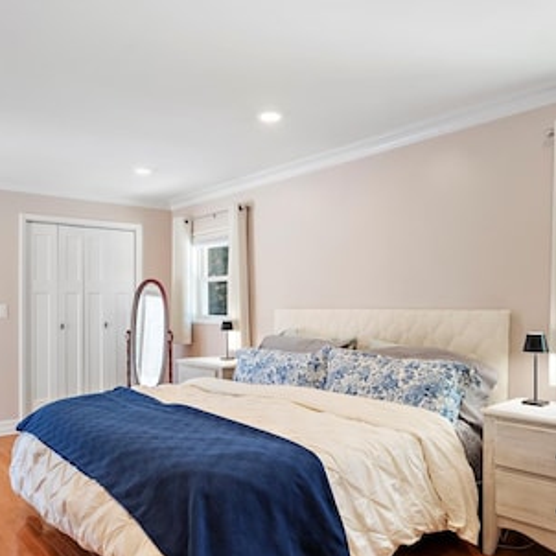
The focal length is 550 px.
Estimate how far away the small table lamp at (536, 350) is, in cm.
268.4
